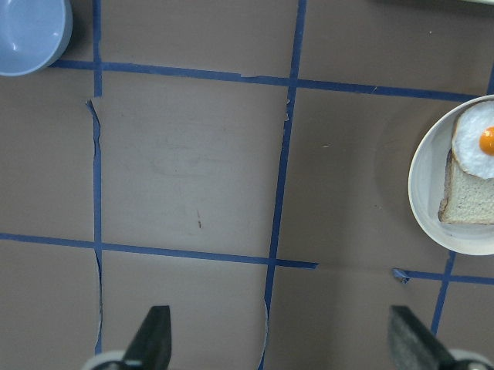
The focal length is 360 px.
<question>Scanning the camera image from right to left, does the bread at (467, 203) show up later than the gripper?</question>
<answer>no</answer>
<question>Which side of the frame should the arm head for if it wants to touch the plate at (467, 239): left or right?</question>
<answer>right</answer>
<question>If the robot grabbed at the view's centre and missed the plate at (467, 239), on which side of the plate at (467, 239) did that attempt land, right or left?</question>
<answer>left</answer>
